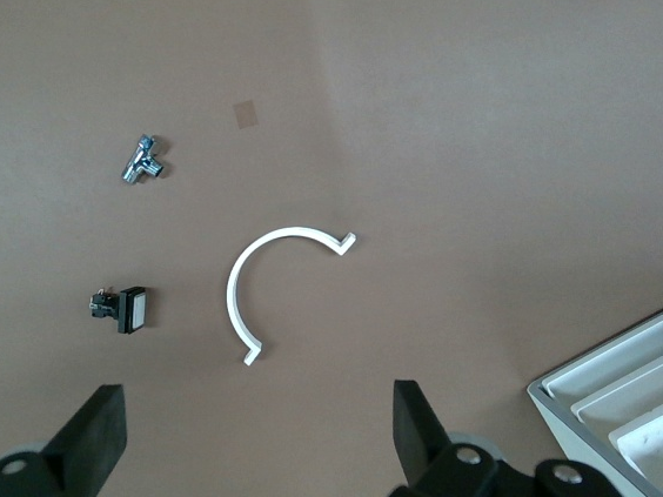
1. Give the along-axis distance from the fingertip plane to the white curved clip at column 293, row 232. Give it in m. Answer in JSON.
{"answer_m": 0.372}
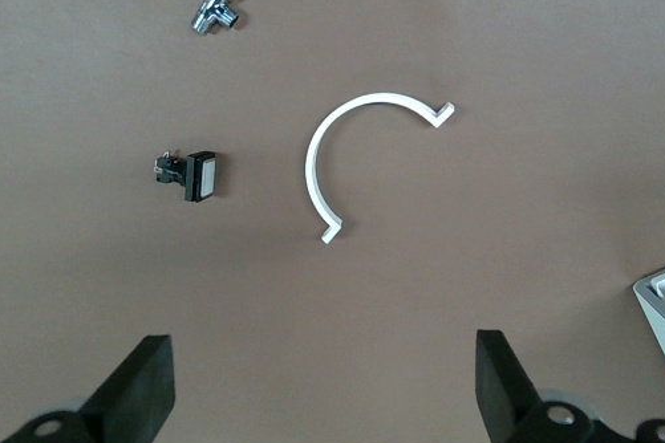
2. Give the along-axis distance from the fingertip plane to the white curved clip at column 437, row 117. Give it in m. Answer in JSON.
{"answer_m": 0.366}
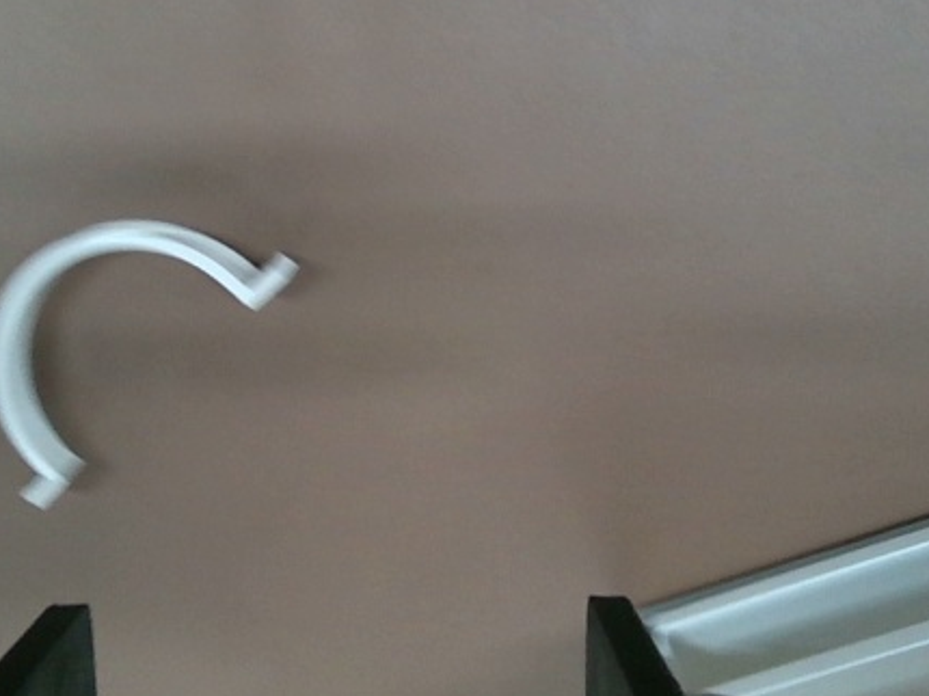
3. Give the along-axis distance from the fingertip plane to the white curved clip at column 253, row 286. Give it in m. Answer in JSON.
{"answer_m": 0.257}
